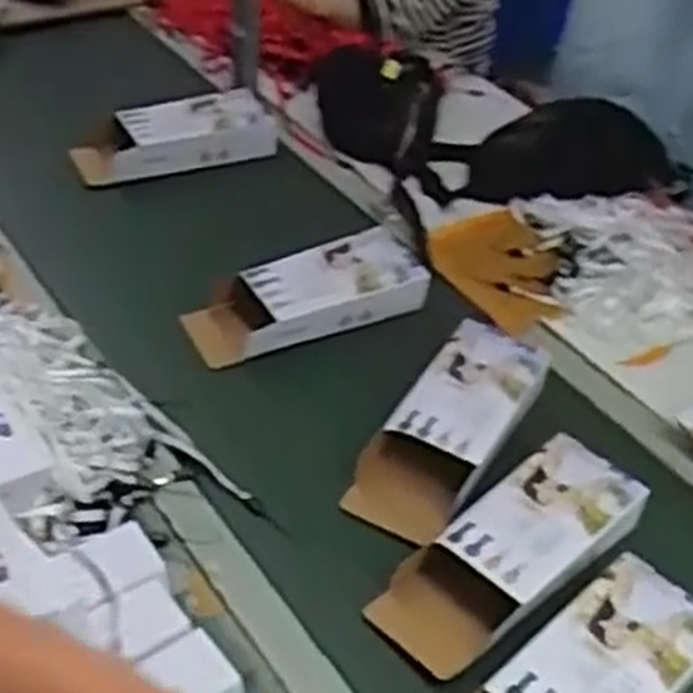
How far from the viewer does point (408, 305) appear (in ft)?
3.576

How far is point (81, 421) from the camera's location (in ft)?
2.936

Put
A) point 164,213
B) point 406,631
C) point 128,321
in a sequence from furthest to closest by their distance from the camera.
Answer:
1. point 128,321
2. point 164,213
3. point 406,631

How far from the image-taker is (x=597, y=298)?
111.3 cm

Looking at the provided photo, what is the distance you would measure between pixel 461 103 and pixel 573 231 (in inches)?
15.45

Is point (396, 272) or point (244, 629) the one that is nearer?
point (244, 629)

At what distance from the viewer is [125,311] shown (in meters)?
1.656

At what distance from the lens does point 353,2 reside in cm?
156.1

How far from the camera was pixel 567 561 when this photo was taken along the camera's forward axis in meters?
0.821

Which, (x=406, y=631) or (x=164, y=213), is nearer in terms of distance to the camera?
(x=406, y=631)

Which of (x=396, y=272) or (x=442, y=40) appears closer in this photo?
(x=396, y=272)

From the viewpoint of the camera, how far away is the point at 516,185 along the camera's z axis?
1.365 metres

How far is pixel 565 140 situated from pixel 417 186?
0.219 metres

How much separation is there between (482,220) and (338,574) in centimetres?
53.8

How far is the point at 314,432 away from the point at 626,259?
1.450 feet

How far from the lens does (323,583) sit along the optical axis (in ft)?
2.791

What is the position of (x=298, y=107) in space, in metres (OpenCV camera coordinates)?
(-0.068, -0.336, 1.430)

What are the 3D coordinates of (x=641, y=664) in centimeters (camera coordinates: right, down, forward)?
(21.9, 23.5, 74.9)

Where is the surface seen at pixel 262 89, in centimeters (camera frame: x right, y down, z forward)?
(-12.1, -36.8, 145.8)

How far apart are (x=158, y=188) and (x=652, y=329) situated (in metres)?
0.716

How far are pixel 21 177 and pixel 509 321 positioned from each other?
29.94 inches

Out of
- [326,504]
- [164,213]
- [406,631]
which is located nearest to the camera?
[406,631]

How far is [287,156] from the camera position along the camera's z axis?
133.5 centimetres
